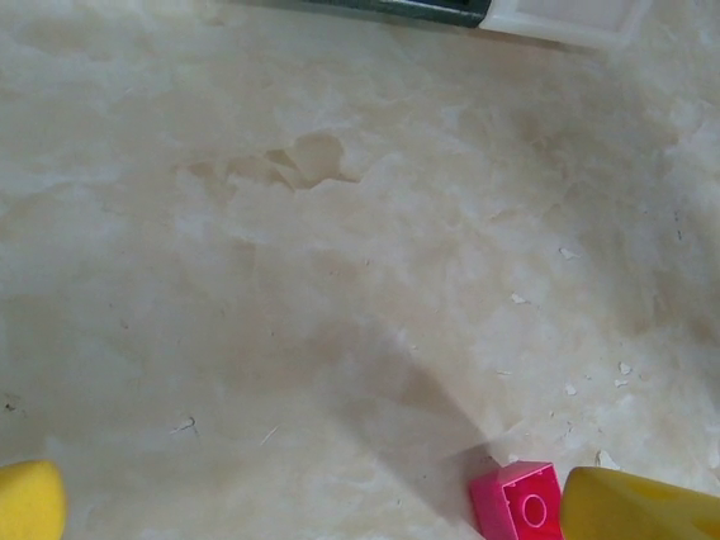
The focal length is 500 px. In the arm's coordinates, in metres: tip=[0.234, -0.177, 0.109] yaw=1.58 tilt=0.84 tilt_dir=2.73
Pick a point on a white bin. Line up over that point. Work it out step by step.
White bin: at (600, 24)
Going straight down, the gripper lands at: (198, 474)
Offset right in the picture ~ 0.205 m
Offset up in the picture ~ 0.250 m
Picture right, in the arm's axes = (cos(yaw), sin(yaw)) = (cos(1.58), sin(1.58)) = (-0.009, 1.000)
Picture up, in the arm's axes = (-sin(yaw), cos(yaw)) = (-1.000, -0.009)
Move = offset right * picture right + offset up * picture up = 0.205 * (-0.009, 1.000) + 0.250 * (-1.000, -0.009) = (-0.252, 0.203) m
New position = tip + move = (0.234, -0.177) + (-0.252, 0.203) = (-0.018, 0.026) m
Length of the move = sqrt((-0.252)**2 + 0.203**2) = 0.324 m
Lined up before the move (within 0.02 m)? 0.324 >= 0.02, so no
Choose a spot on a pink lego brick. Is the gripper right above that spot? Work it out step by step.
Pink lego brick: at (517, 497)
Going straight down, the gripper lands at: (198, 474)
Offset right in the picture ~ 0.130 m
Offset up in the picture ~ -0.009 m
Picture right, in the arm's axes = (cos(yaw), sin(yaw)) = (cos(1.58), sin(1.58)) = (-0.009, 1.000)
Picture up, in the arm's axes = (-sin(yaw), cos(yaw)) = (-1.000, -0.009)
Move = offset right * picture right + offset up * picture up = 0.130 * (-0.009, 1.000) + (-0.009) * (-1.000, -0.009) = (0.008, 0.130) m
New position = tip + move = (0.234, -0.177) + (0.008, 0.130) = (0.242, -0.047) m
Length of the move = sqrt(0.008**2 + 0.130**2) = 0.130 m
Lined up (within 0.02 m)? 0.130 >= 0.02, so no
